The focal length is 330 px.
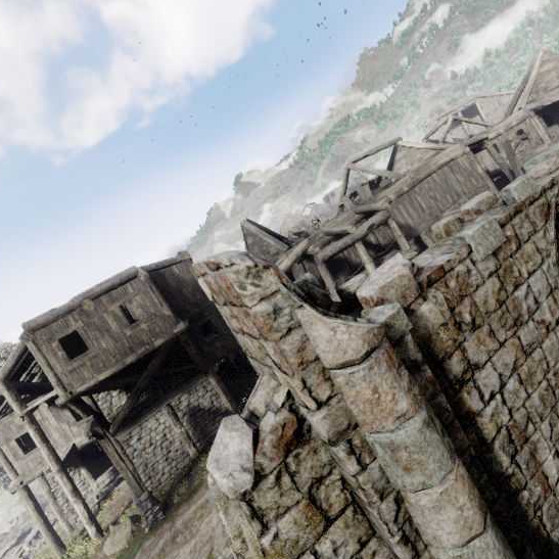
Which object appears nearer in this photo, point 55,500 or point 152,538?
point 152,538

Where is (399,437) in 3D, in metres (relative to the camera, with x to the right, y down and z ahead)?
(1.02, 1.35, 2.81)

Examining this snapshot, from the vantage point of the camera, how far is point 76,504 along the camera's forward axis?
13839 mm

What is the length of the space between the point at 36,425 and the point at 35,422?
13 centimetres

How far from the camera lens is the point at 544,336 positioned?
4.54m

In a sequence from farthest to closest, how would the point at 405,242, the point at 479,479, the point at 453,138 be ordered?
the point at 453,138 > the point at 405,242 > the point at 479,479

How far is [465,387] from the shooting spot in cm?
392

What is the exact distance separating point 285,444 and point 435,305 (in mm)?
2276

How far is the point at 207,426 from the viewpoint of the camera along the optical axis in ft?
51.6

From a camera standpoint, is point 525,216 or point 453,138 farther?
point 453,138

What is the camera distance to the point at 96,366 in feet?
41.3

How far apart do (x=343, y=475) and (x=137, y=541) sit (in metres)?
13.2

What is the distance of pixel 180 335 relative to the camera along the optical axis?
13799 millimetres

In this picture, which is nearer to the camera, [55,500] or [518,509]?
[518,509]

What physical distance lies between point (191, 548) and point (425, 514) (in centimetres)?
1004

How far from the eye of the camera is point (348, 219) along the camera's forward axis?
18.3 metres

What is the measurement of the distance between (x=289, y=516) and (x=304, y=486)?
0.26 m

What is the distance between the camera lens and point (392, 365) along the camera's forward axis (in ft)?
9.23

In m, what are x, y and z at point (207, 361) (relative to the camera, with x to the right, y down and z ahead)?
(-3.53, 4.02, 16.18)

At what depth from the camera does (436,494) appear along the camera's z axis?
288cm

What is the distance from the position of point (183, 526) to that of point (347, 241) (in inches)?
504

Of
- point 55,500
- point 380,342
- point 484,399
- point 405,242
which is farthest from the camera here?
point 55,500

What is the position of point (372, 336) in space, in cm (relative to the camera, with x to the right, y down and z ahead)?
(77, 47, 270)
